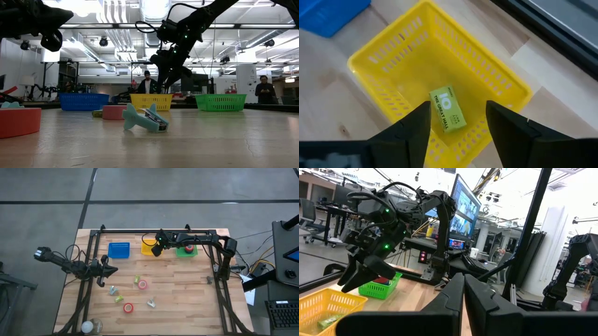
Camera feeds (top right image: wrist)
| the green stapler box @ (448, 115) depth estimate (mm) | 174 |
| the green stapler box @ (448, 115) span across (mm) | 26 |
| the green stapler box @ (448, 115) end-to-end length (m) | 0.051 |
